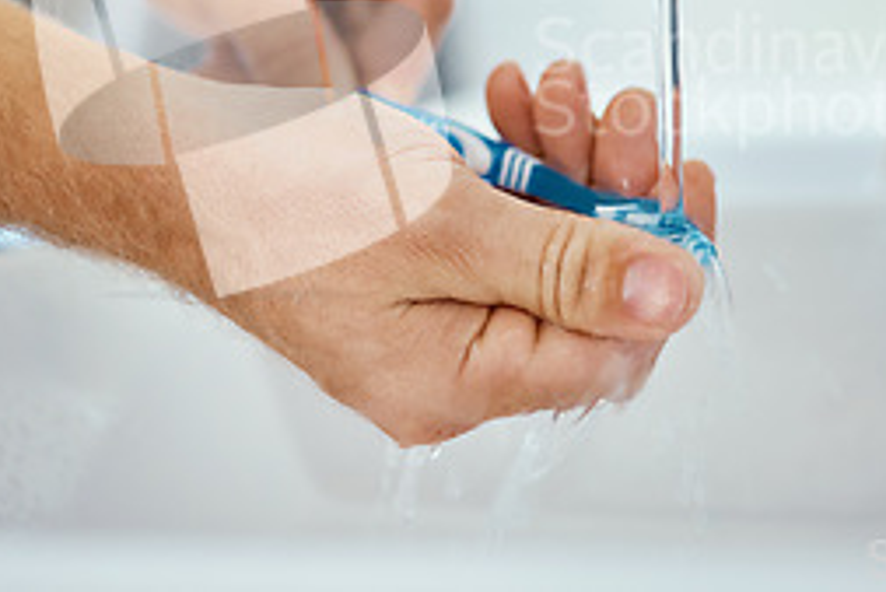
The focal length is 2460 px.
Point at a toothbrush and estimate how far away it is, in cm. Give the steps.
Location: (558, 183)
Edges: (362, 92), (716, 253)
Span in pixels = √((716 - 362)² + (253 - 92)²) = 389 px
Physical span ≈ 10.5 cm
Depth = focal length · physical span / span in pixels = 2460 · 10.5 / 389 = 66.4 cm
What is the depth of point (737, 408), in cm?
77.2
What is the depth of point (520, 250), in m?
0.561
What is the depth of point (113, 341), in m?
0.750
